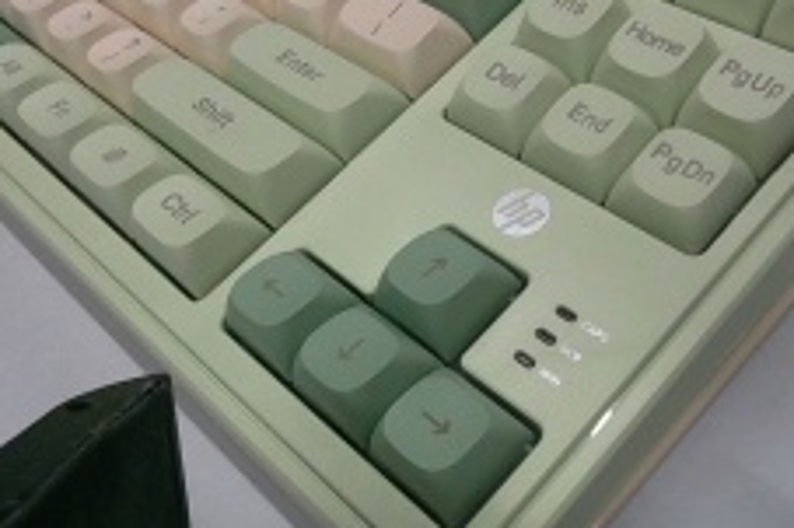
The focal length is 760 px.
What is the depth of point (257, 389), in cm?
12.2
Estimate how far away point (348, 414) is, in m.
0.11
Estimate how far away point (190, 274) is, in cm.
13.4
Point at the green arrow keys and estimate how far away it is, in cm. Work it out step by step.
Position in the image: (379, 354)
Opposite edges: (319, 410), (392, 330)
Size in the image = sqrt((392 - 319)**2 + (410 - 330)**2) = 108 px
Real size ~ 1.6 cm
Depth = focal length * real size / size in the image = 760 * 1.6 / 108 = 11.3 cm
